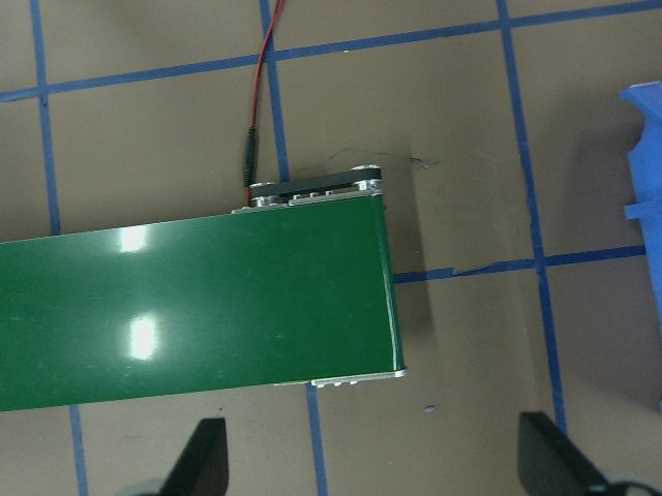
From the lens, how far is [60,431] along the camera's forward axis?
486mm

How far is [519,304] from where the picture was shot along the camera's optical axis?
0.47 meters

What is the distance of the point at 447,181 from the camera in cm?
47.1

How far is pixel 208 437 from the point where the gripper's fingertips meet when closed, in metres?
0.06

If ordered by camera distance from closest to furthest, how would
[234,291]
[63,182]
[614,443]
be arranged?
[234,291], [614,443], [63,182]

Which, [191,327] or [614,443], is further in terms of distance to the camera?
[614,443]

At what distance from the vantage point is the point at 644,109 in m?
0.41

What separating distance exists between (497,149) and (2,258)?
0.47 m

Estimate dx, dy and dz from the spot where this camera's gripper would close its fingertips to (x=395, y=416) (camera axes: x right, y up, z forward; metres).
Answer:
(0.046, -0.109, 0.310)

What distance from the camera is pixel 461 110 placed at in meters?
0.47

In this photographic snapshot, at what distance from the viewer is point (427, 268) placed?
470 millimetres

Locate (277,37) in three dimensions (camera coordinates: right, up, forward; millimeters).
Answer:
(-60, 209, 482)

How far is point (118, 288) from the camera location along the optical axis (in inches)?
16.47

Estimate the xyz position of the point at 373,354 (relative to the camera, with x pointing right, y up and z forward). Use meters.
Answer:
(0.031, -0.093, 0.404)

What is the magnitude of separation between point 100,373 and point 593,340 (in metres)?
0.46

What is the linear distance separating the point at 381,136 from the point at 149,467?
40.6 cm

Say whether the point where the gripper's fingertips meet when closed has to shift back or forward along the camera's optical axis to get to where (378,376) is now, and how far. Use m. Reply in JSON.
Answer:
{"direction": "forward", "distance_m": 0.246}

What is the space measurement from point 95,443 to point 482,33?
1.859 feet

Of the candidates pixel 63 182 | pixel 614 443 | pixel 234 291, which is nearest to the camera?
pixel 234 291

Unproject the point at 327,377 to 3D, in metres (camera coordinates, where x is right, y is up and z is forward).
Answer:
(-0.008, -0.113, 0.406)

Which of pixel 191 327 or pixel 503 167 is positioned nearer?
pixel 191 327

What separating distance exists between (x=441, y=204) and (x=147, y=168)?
0.978 feet

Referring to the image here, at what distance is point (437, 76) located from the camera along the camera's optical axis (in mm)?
473

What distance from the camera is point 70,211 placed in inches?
19.27

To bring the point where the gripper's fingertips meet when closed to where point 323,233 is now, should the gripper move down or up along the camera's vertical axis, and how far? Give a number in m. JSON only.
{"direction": "up", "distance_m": 0.070}

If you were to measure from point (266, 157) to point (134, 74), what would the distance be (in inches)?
6.35

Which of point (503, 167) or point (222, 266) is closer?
point (222, 266)
